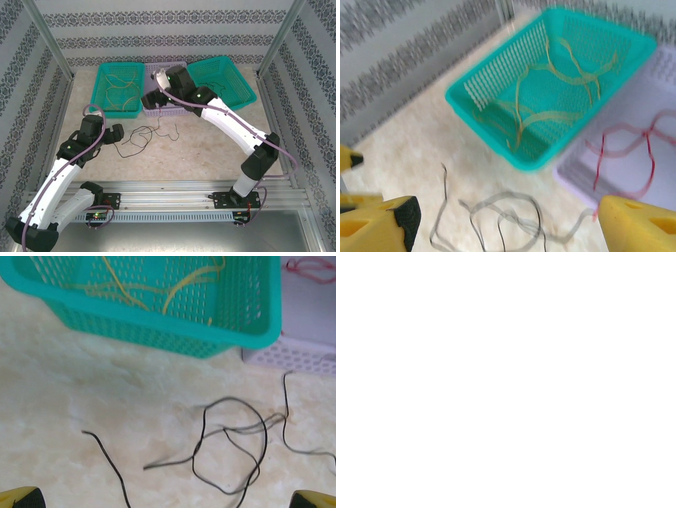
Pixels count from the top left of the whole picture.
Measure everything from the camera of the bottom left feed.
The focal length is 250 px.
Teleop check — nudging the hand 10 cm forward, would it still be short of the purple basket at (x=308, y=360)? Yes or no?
Yes.
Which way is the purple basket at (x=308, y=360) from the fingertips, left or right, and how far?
It comes to 0.183 m to the right.
